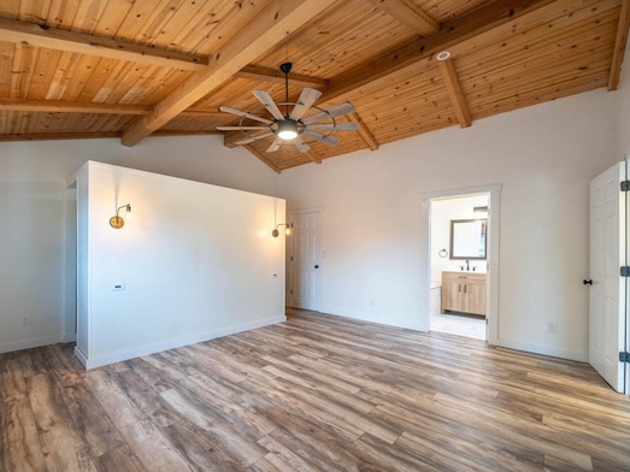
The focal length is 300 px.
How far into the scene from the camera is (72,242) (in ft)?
13.8

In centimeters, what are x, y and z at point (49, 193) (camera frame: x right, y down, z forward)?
(-381, -61, 400)

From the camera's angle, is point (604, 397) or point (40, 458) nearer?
point (40, 458)

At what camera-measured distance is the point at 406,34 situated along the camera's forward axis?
3.33 metres

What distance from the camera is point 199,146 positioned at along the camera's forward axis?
224 inches

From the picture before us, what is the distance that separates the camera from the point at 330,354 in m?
3.95

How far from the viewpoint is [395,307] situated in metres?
5.43

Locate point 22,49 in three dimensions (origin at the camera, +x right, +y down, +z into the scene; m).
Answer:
(-2.33, -1.47, 2.22)

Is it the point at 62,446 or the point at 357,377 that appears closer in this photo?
the point at 62,446

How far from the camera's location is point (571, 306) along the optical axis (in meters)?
4.08

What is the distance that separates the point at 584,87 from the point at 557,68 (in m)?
0.53

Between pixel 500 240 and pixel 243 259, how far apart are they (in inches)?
153

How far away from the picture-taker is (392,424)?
2433 millimetres

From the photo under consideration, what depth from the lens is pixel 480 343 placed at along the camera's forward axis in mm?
4565

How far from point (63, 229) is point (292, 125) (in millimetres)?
3771

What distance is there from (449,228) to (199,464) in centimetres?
671

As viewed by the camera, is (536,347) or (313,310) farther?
(313,310)

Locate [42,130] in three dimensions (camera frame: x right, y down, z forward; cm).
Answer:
(-368, -142, 378)

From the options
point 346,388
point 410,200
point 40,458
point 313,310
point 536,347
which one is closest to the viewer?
point 40,458

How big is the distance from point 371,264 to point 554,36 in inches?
148

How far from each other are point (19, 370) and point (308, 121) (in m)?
4.25

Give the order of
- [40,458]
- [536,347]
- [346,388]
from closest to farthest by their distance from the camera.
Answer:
[40,458] < [346,388] < [536,347]

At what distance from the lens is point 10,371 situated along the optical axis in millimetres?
3038
